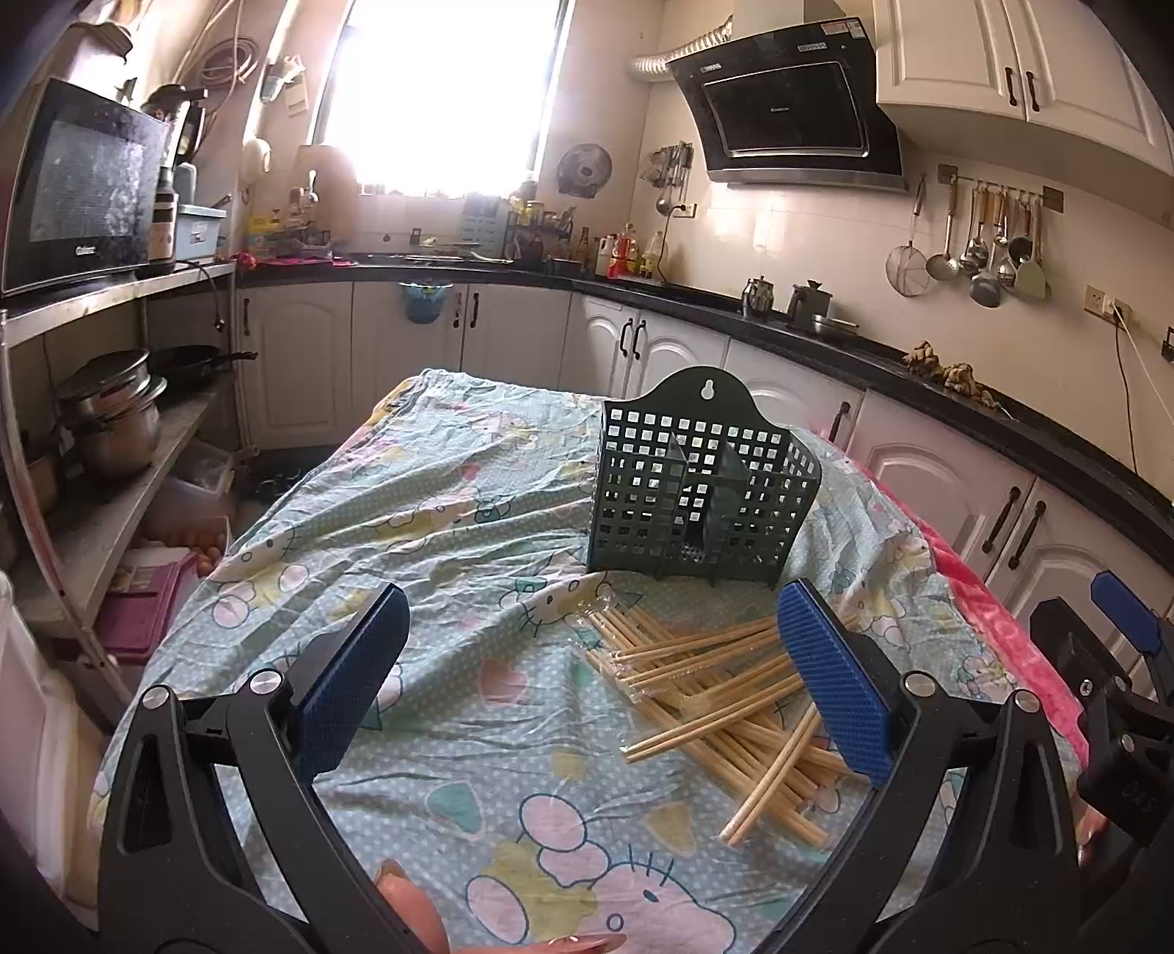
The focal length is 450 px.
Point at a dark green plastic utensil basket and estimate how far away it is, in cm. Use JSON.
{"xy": [701, 489], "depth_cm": 33.9}
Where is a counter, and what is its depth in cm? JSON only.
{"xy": [470, 734], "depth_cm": 20.6}
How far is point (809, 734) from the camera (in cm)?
21.0
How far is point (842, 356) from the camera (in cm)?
76.7
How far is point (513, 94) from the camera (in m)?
1.64
